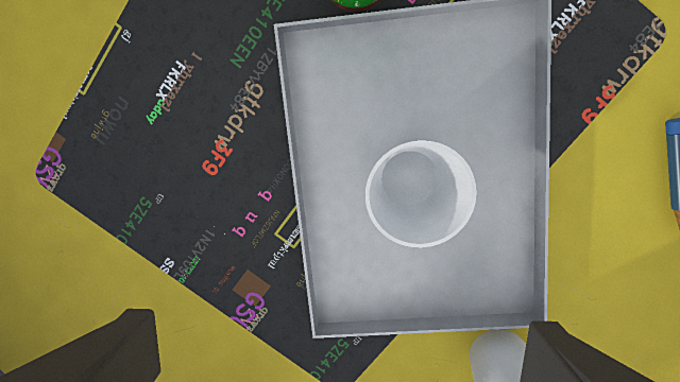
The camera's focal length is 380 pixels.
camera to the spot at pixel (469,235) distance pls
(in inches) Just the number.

14.9

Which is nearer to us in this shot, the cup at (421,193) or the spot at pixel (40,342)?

cup at (421,193)

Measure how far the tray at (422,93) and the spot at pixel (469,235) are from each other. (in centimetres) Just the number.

14.7

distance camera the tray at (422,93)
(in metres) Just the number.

0.353

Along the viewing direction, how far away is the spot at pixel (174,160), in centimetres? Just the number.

38.6

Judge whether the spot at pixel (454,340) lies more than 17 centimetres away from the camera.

yes

